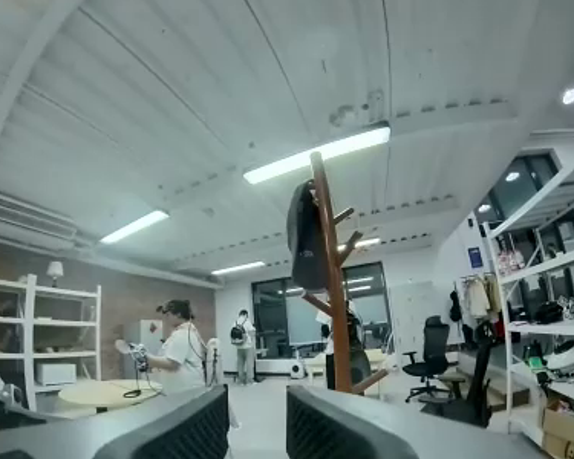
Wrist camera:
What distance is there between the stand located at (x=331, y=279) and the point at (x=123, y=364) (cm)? 449 cm.
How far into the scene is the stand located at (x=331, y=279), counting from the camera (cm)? 49 cm.
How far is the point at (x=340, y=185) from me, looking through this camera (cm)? 299 cm.
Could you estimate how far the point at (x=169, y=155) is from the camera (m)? 2.05 m.
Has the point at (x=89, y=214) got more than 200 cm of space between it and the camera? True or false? True.
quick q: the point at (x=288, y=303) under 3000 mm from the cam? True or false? False.
